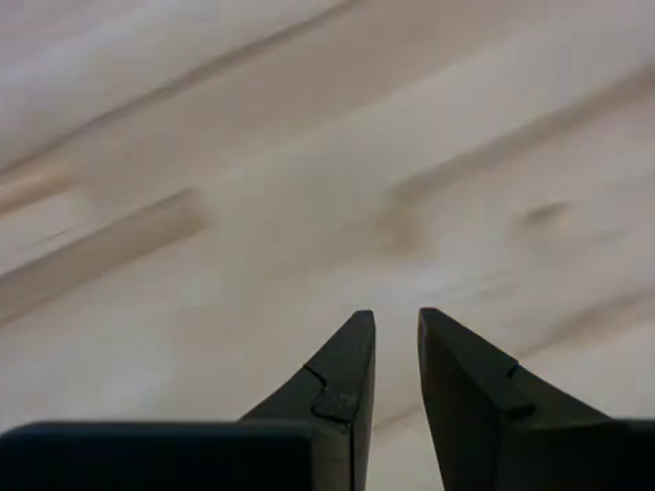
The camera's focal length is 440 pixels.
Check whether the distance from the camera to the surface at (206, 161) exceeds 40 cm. No
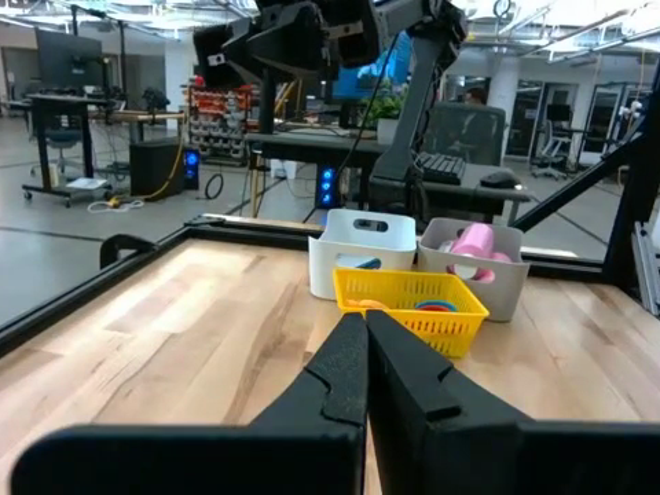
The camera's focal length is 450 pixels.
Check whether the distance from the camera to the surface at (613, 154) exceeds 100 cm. No
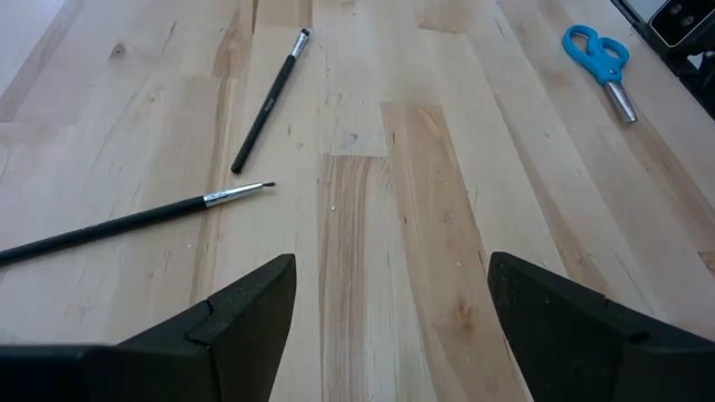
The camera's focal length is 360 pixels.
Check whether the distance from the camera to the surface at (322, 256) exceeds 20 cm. No
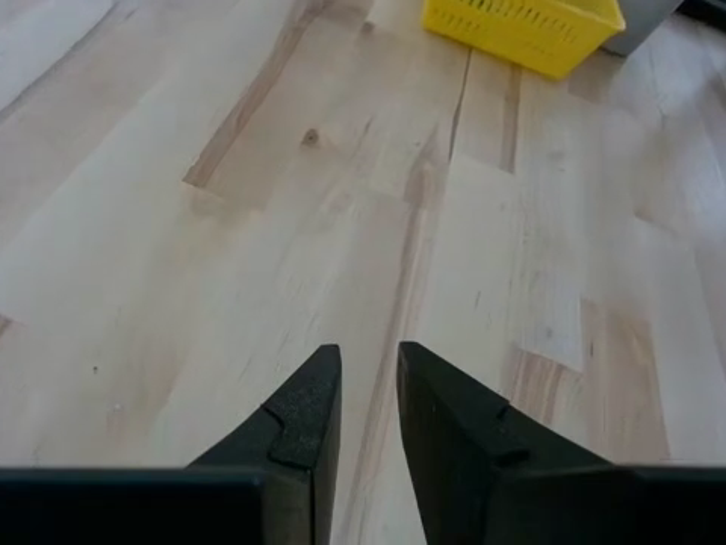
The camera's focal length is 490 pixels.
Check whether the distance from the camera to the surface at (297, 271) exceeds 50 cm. No
